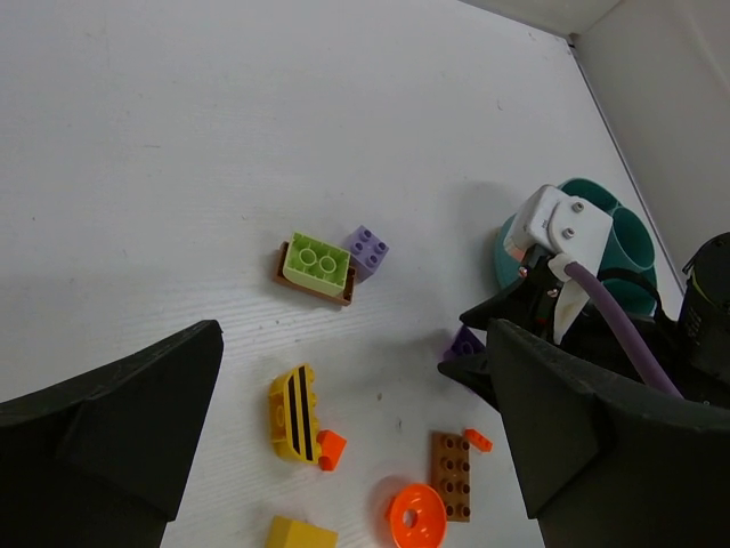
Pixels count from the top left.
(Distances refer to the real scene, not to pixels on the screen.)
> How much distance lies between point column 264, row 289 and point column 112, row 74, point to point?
0.196 metres
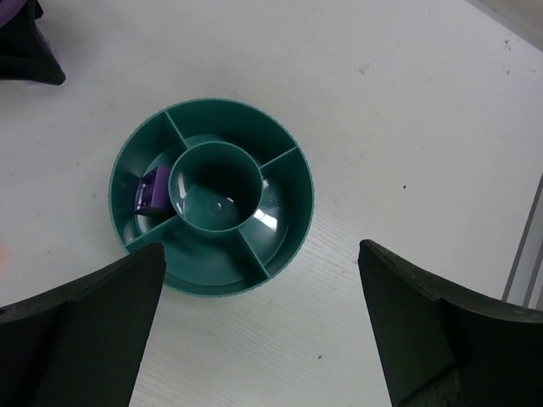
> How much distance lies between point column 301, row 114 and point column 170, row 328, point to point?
0.259 metres
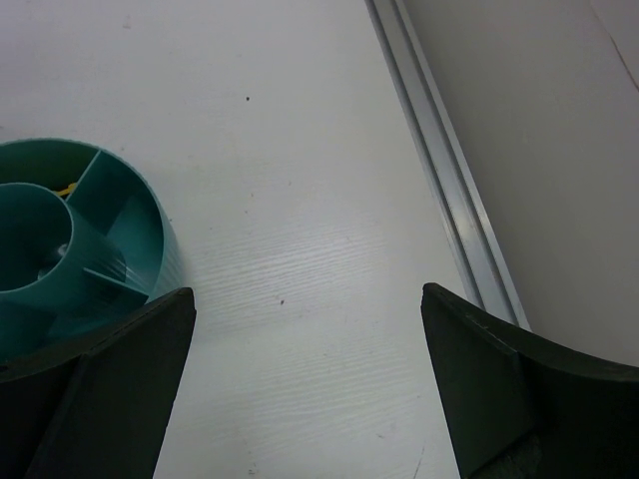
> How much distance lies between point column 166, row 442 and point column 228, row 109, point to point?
0.296 metres
